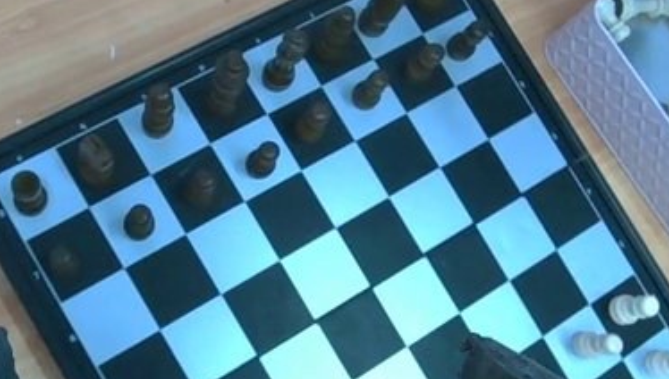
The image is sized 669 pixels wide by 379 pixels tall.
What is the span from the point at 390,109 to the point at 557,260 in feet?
0.41

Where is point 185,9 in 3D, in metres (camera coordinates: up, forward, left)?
(0.101, 0.442, 0.086)

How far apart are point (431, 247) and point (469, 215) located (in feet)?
0.10

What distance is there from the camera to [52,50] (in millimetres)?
413

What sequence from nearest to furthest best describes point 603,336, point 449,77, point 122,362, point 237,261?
point 122,362, point 237,261, point 603,336, point 449,77

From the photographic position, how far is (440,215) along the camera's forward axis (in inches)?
17.03

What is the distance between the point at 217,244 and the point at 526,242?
0.571 ft

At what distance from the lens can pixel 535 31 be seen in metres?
0.51

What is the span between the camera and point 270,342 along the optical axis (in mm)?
386

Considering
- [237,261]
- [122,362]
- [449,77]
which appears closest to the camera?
[122,362]

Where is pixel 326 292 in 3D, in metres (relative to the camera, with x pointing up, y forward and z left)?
(-0.054, 0.402, 0.005)

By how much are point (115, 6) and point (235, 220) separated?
14.2 cm

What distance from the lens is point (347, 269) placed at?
1.340 feet

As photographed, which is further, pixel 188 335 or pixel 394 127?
pixel 394 127

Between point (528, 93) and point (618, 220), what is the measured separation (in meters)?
0.09

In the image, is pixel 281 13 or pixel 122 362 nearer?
pixel 122 362

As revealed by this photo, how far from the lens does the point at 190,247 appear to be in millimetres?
387

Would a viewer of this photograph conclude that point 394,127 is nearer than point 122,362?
No

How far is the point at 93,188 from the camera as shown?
1.247ft

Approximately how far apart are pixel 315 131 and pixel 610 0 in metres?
0.22

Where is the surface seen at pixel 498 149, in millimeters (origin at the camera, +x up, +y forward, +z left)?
(22, 454, -90)

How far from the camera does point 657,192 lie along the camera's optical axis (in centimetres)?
48.7

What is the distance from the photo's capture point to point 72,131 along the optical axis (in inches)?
15.18
